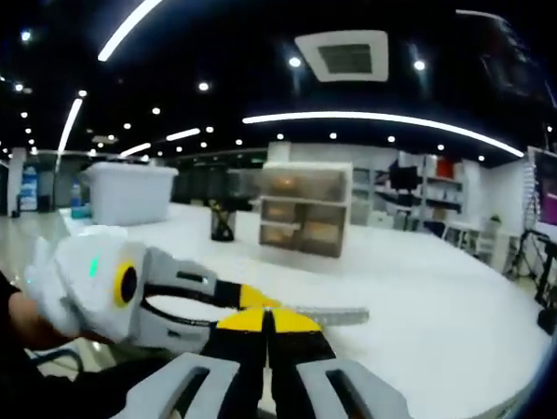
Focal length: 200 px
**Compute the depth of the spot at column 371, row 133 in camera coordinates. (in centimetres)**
457 cm

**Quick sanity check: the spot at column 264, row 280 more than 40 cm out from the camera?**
No

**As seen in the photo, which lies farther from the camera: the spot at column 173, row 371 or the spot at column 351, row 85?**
The spot at column 351, row 85

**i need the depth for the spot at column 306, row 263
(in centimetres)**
43 cm

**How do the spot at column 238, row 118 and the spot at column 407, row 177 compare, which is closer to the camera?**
The spot at column 407, row 177

